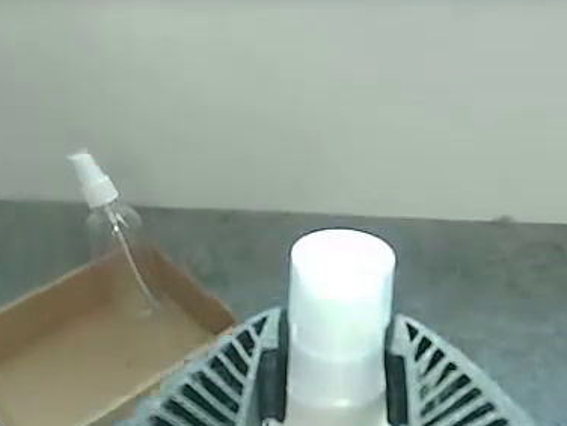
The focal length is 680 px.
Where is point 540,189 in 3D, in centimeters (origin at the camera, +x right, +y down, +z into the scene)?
(22.0, -2.0, 56.2)

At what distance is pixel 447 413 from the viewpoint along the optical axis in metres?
0.100

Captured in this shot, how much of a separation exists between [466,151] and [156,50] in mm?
275

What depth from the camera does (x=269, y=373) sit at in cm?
12.1

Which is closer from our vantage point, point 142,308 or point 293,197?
point 142,308

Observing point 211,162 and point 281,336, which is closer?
point 281,336

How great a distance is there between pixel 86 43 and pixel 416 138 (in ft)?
0.958

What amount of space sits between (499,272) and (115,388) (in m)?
0.305

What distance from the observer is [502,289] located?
52.2 cm

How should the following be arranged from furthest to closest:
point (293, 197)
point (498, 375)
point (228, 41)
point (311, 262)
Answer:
point (293, 197) → point (228, 41) → point (498, 375) → point (311, 262)

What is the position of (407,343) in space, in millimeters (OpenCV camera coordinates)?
(22, 23, 120)

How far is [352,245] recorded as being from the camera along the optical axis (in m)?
0.129

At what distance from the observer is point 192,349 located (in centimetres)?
52.5

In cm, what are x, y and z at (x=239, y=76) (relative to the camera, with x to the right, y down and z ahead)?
(-3.7, -11.5, 58.0)

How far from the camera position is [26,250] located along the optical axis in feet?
2.192

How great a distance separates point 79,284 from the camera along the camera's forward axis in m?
0.565

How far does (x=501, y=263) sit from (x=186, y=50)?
31.6cm

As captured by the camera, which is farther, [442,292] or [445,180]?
[445,180]

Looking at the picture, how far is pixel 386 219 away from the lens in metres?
0.615

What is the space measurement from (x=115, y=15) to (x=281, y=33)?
0.140 meters

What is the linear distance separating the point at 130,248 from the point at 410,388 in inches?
17.74

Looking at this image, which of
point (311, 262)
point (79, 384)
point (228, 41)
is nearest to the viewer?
point (311, 262)

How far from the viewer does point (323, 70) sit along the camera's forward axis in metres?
0.555
